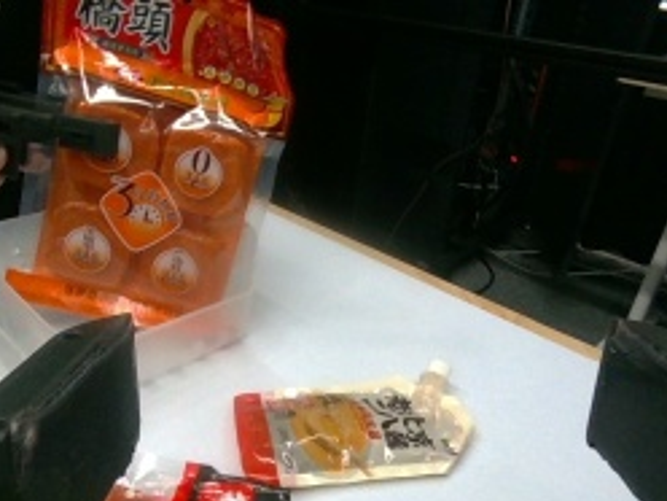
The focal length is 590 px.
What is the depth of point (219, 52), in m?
0.423
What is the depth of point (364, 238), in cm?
169.8
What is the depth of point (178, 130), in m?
0.422
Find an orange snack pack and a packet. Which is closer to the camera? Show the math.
Orange snack pack: pixel (165, 68), depth: about 42.1 cm
Packet: pixel (342, 435), depth: about 37.9 cm
Comparison: 37.9 < 42.1
Closer: packet
